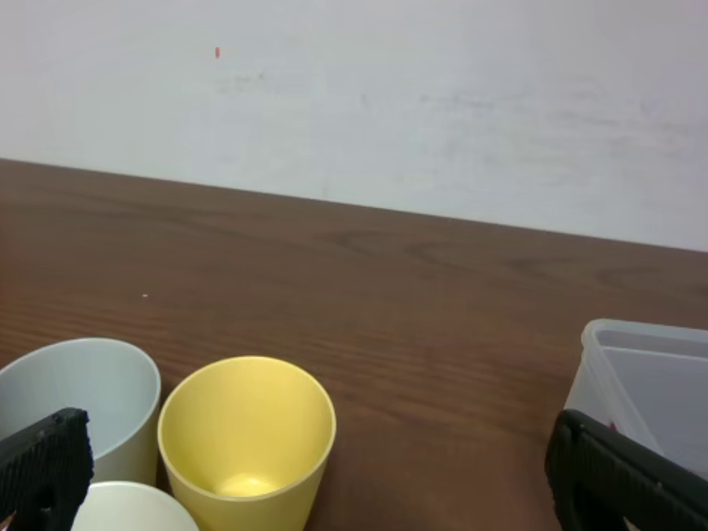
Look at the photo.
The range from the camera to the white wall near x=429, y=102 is 55 cm.
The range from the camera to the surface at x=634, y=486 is 7 cm.
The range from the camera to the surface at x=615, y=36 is 51 cm.
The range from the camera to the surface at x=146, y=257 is 46 cm.
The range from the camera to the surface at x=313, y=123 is 57 cm.
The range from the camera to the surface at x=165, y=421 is 20 cm.
